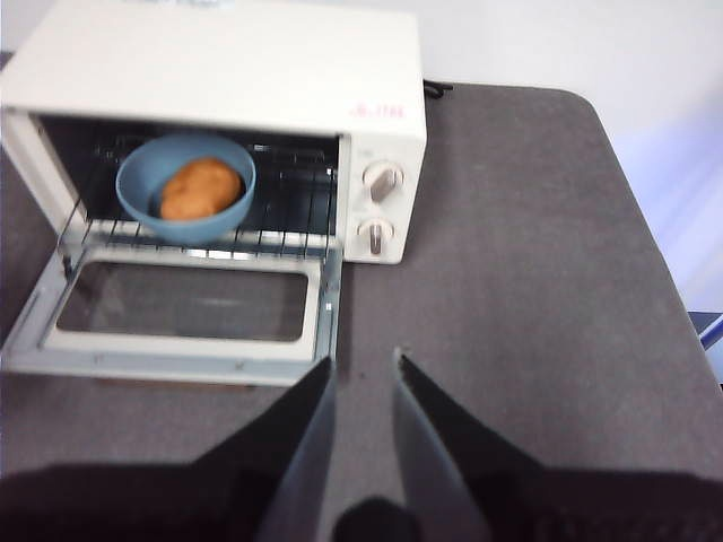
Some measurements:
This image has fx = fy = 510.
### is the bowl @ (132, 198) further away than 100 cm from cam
No.

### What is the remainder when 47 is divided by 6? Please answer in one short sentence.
The remainder is 5.

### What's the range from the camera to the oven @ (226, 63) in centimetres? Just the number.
45.2

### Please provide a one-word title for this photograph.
Kitchenette

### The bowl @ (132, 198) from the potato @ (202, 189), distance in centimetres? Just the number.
7.2

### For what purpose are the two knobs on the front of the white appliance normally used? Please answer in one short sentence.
They are normally used to adjust settings such as the heat and the cooking time.

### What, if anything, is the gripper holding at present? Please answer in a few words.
Nothing at all.

